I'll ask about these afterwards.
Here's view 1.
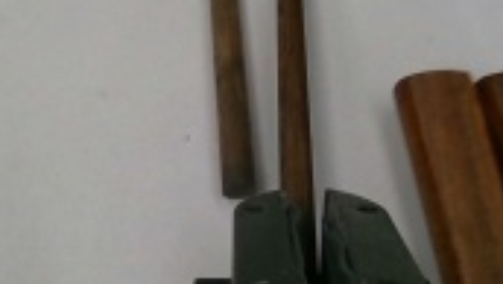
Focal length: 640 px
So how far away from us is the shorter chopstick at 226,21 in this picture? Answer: 150 mm
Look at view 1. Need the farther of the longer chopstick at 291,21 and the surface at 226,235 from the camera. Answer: The longer chopstick at 291,21
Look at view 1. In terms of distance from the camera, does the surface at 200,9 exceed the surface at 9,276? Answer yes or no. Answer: Yes
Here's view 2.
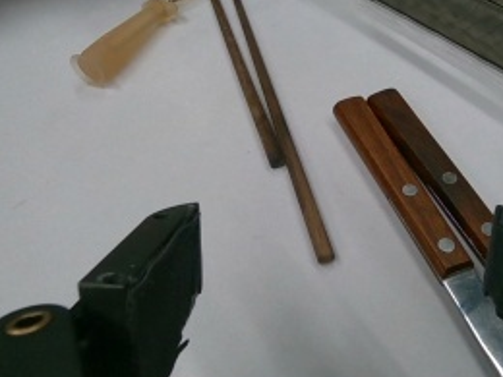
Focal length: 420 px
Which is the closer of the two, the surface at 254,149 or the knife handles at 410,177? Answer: The knife handles at 410,177
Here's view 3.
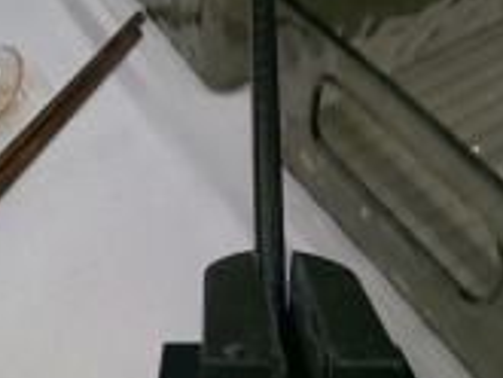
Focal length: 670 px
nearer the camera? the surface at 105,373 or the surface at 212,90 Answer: The surface at 105,373
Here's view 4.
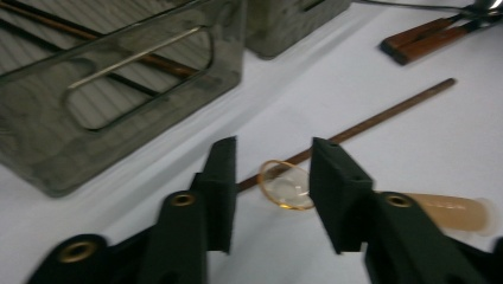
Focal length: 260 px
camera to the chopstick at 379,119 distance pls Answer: 195 mm
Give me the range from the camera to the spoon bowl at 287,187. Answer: 159 mm
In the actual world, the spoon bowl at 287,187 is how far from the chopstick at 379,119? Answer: 95 mm
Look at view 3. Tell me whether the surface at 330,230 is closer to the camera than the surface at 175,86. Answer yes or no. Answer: Yes
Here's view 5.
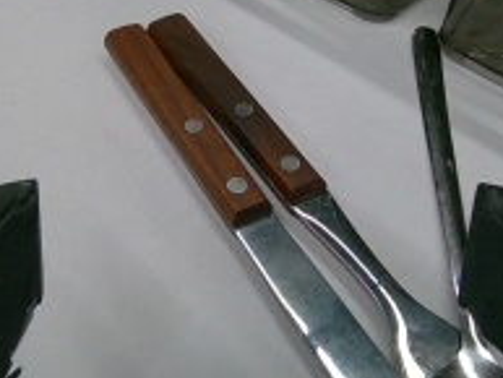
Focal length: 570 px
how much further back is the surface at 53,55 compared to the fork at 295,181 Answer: 48 mm
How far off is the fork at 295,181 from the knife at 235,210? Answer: 20 mm
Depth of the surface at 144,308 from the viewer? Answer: 144 mm
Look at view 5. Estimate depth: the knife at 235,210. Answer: 156 mm
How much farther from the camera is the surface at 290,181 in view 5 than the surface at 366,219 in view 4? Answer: 89 mm
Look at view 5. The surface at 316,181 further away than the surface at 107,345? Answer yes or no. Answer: Yes
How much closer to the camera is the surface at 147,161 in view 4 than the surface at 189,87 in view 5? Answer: 33 mm
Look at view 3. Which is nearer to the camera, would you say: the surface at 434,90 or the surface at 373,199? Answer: The surface at 373,199
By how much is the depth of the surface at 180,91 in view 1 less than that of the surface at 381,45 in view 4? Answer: 101 mm
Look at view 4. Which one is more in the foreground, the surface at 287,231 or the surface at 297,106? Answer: The surface at 287,231
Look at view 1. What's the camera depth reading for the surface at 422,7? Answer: 154 mm
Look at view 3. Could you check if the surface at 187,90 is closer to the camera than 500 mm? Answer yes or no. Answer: Yes
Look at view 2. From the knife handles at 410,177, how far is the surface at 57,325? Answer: 137 mm
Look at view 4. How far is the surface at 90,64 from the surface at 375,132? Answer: 181 mm
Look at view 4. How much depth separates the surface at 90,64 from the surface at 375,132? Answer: 80 mm
